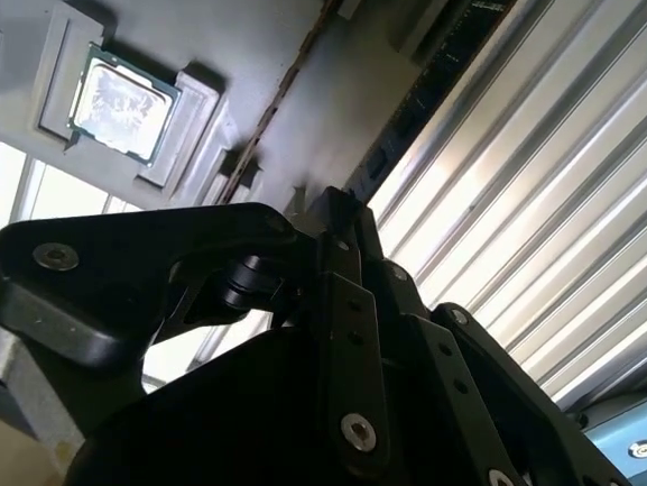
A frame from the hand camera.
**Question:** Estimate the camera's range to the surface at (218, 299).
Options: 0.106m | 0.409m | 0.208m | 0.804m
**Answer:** 0.106m

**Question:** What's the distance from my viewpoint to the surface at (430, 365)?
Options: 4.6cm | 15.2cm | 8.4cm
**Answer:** 8.4cm

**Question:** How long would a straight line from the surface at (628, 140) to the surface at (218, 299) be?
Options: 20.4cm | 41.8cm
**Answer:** 20.4cm

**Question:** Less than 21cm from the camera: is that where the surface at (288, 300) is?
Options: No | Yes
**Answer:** Yes

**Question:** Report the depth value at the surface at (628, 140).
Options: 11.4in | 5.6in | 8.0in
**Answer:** 8.0in

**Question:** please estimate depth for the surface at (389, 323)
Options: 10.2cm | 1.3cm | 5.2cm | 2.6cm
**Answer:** 10.2cm

